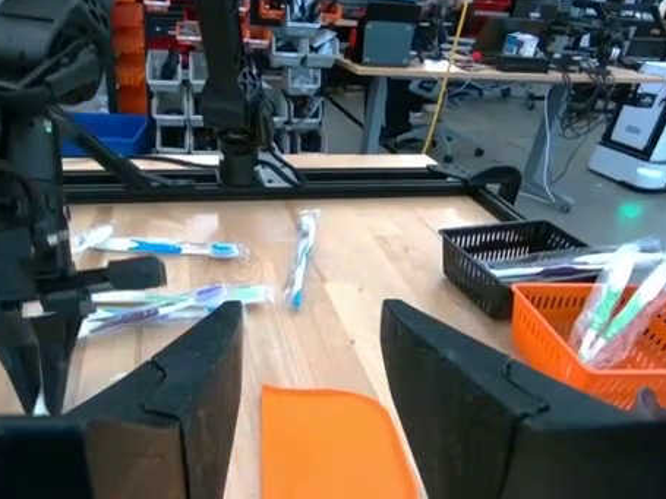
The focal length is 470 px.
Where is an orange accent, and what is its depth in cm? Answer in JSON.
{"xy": [331, 448], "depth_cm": 33.2}
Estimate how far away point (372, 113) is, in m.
2.542
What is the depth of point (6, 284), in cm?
27.7
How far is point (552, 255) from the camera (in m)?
0.498
